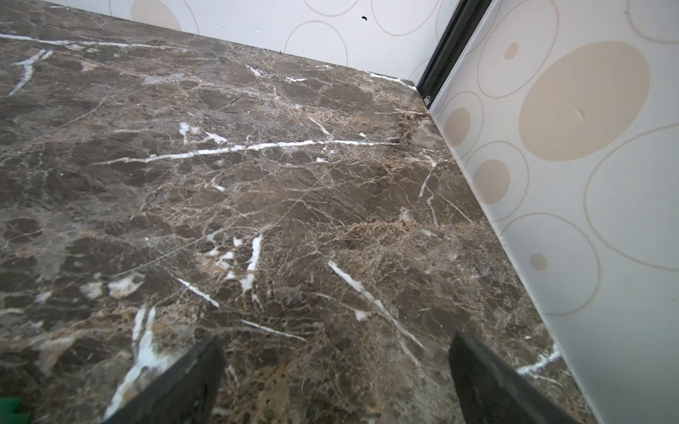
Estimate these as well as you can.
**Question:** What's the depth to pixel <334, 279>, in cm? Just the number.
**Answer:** 17.5

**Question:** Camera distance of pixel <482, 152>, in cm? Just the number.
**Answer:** 34.5

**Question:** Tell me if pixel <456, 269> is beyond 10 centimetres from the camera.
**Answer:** Yes.

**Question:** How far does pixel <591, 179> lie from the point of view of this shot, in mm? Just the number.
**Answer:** 231

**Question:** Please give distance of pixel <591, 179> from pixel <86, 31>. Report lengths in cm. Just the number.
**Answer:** 54.1

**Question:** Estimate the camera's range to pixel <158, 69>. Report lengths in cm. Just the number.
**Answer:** 25.3

